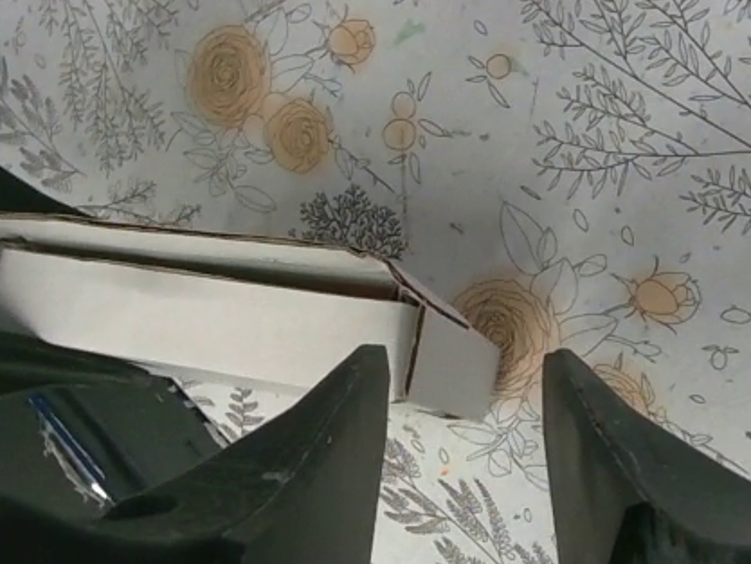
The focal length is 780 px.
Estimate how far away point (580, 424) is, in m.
0.101
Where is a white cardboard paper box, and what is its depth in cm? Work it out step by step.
Location: (209, 305)
Edge pixels: (196, 377), (215, 234)
Apparent span = √((215 − 196)² + (377 − 234)²) = 144 px
Actual span ≈ 3.6 cm
Distance from the camera = focal length × actual span ÷ apparent span = 780 × 3.6 ÷ 144 = 19.5 cm
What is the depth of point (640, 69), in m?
0.236
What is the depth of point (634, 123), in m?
0.237
